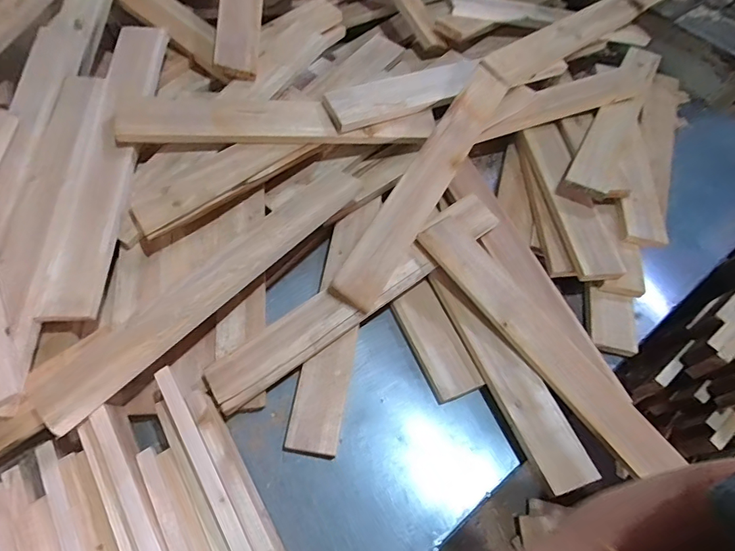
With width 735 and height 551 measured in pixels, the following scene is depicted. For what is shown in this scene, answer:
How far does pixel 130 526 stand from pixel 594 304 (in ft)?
2.312

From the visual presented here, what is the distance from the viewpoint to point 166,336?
0.546 metres

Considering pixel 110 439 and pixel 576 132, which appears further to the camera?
pixel 576 132

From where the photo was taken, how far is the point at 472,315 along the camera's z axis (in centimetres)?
67.7

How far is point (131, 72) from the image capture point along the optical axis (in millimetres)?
710

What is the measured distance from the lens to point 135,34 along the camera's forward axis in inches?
28.96

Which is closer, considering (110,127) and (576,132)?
(110,127)

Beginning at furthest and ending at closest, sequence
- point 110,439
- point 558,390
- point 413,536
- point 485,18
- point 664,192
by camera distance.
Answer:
point 485,18 → point 664,192 → point 558,390 → point 413,536 → point 110,439

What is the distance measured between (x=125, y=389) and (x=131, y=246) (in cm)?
20.5

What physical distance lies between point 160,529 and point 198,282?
0.287 meters

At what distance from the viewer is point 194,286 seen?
0.580 meters

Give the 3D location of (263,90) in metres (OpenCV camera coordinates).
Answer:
(-0.179, -0.317, 0.759)

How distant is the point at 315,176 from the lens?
0.753m

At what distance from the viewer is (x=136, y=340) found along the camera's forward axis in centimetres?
53.8

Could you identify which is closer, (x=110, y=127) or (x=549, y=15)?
(x=110, y=127)

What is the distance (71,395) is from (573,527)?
0.529 meters

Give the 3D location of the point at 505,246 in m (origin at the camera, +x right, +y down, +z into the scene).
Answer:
(0.232, -0.049, 0.749)

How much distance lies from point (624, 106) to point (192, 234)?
0.912m

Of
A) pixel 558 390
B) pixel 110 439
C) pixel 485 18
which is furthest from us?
pixel 485 18

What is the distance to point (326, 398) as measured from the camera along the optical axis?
0.604 metres

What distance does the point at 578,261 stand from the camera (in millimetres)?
725

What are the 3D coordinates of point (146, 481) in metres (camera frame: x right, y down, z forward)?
(-0.252, 0.235, 0.498)

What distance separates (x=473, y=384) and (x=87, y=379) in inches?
19.40
